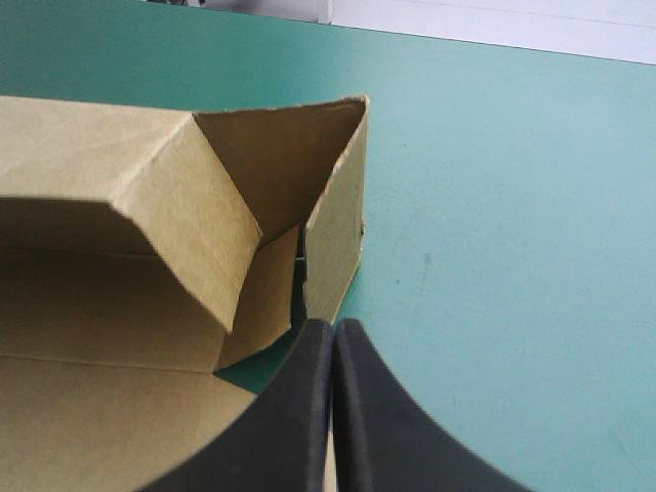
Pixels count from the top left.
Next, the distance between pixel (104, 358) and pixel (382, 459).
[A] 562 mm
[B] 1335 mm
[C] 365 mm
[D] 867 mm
C
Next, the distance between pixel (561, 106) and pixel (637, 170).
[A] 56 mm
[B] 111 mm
B
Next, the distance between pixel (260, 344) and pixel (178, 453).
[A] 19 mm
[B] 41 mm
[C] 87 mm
C
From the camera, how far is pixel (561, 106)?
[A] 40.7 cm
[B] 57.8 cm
B
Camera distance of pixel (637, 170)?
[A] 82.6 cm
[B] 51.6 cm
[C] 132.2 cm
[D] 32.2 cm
B
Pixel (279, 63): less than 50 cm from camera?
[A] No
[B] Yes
A
